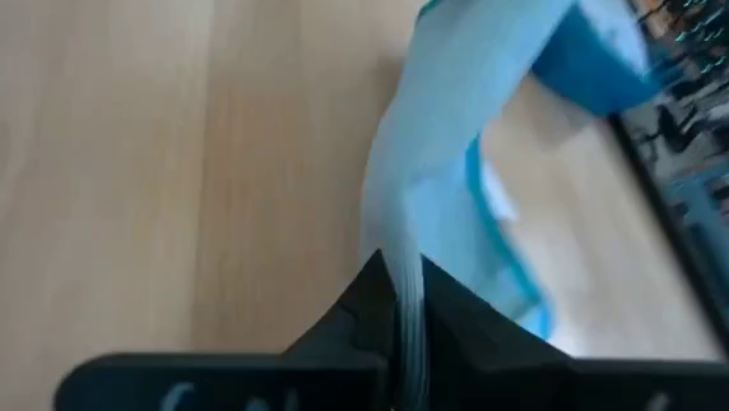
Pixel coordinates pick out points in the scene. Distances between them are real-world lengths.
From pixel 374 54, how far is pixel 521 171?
14.3 cm

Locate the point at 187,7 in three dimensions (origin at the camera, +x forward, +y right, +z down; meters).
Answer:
(0.171, -0.074, -0.083)

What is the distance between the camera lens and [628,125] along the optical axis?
1.798 feet

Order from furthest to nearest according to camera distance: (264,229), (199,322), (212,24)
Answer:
1. (212,24)
2. (264,229)
3. (199,322)

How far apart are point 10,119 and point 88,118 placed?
0.019 meters

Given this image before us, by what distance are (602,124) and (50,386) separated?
0.592 m

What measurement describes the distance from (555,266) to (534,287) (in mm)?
43

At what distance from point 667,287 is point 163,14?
0.470m

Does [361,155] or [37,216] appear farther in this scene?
[361,155]

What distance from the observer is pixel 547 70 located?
439 millimetres

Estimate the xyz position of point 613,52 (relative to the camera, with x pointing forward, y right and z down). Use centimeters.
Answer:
(42.4, 25.4, -15.5)

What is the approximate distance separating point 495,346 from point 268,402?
39mm

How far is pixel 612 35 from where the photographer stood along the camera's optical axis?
43.3 centimetres

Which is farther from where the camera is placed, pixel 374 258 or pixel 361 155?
pixel 361 155

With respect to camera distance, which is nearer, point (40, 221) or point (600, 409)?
point (600, 409)

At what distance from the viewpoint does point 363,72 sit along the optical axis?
0.235 m

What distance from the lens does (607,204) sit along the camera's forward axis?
1.329 feet

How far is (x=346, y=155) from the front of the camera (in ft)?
0.633

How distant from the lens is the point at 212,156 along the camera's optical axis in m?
0.147

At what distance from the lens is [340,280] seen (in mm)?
159

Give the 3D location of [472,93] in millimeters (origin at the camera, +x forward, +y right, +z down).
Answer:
(121, 31, -32)

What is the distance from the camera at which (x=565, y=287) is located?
0.893 feet

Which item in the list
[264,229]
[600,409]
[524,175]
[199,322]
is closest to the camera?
[600,409]
